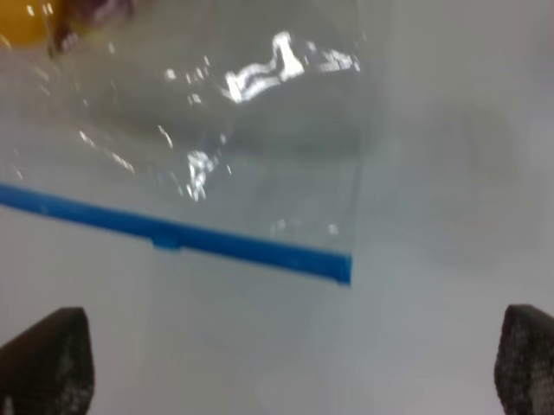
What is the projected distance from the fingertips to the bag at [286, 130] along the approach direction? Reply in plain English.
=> 13.0 centimetres in the pointing direction.
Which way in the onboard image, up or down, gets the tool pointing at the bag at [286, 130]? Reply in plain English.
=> Up from the camera's view.
